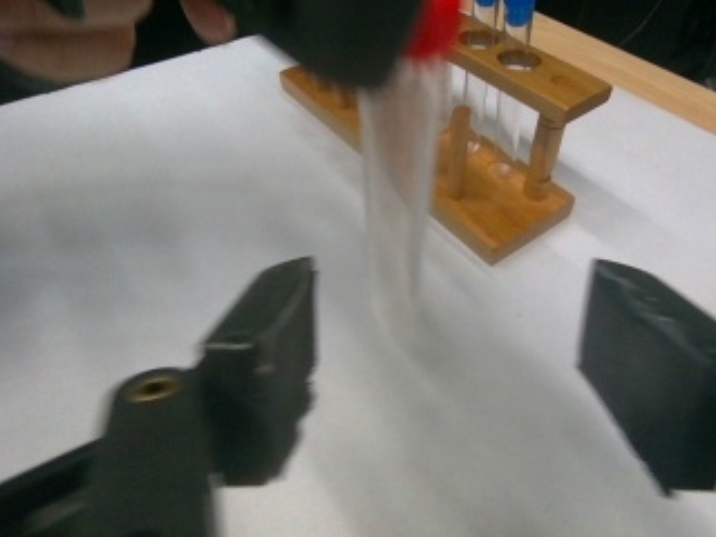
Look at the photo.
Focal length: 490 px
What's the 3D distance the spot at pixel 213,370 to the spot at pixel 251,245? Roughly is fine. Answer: Approximately 22 centimeters
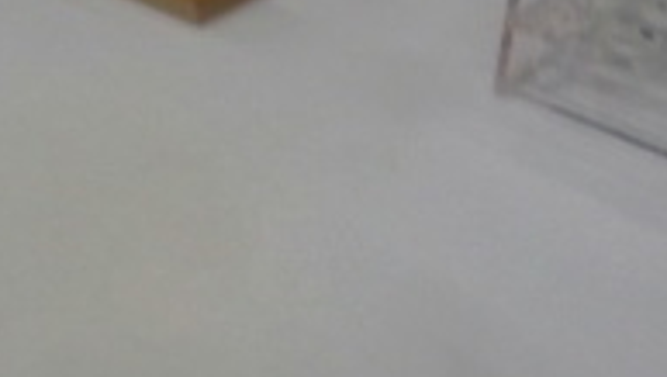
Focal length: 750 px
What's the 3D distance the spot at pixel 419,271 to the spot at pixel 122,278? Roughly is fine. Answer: Approximately 9 centimeters
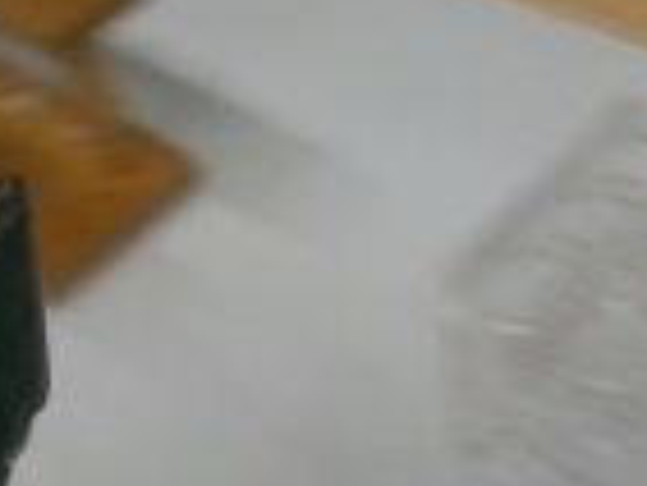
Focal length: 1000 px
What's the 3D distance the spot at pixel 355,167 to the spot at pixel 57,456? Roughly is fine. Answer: Approximately 13 centimeters
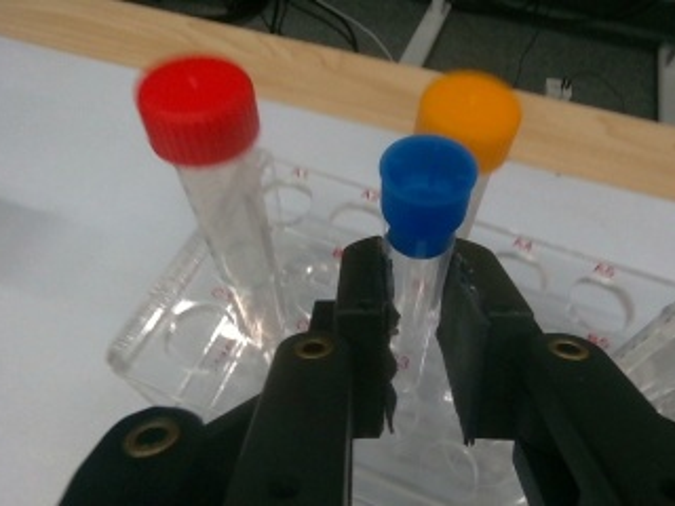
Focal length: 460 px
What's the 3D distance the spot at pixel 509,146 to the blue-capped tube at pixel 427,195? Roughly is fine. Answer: Approximately 4 centimeters
